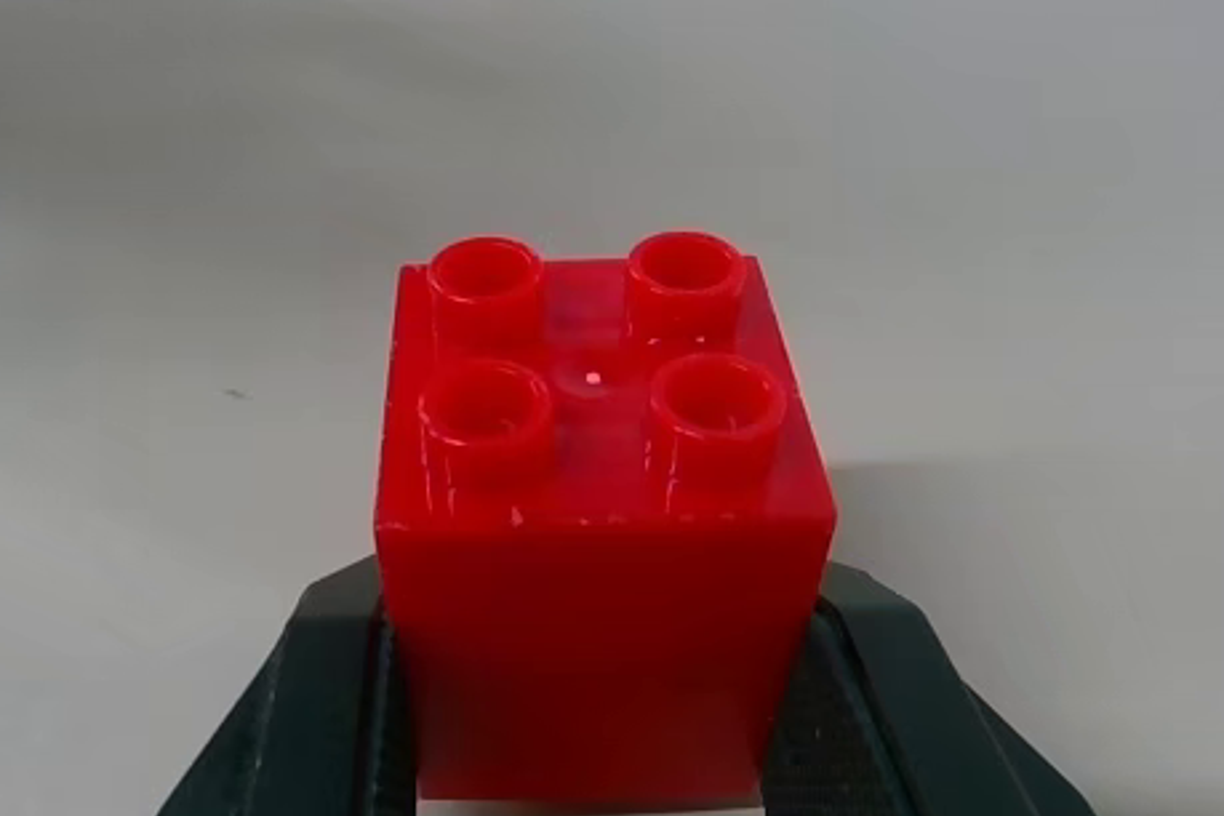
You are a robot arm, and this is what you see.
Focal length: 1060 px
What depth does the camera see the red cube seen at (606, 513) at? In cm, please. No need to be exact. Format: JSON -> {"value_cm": 7}
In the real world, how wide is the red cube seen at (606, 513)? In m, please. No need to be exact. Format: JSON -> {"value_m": 0.03}
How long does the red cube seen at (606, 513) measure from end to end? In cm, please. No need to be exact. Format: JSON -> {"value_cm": 5}
